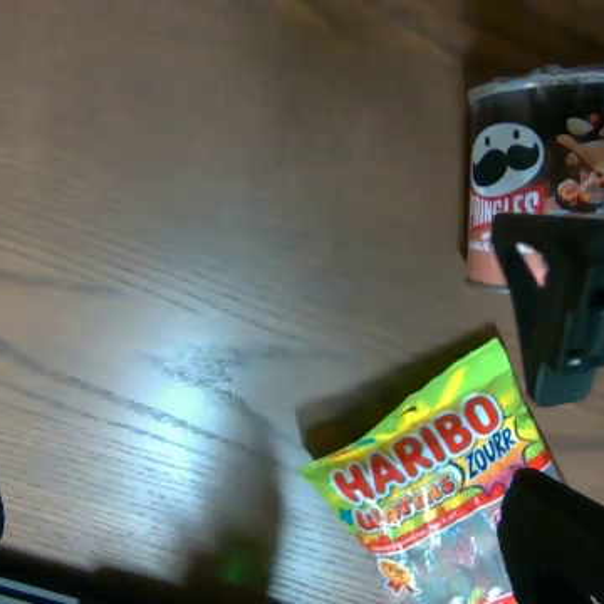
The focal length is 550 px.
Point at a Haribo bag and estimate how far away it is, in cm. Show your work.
Pixel: (415, 484)
Edge pixels: (376, 556), (543, 441)
Apparent size = √((543 - 376)² + (556 - 441)²) = 203 px
Actual size ≈ 12.5 cm
Distance = focal length × actual size / apparent size = 550 × 12.5 / 203 = 33.9 cm
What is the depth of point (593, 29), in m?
0.296
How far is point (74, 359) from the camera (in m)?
0.352
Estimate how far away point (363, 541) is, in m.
0.341
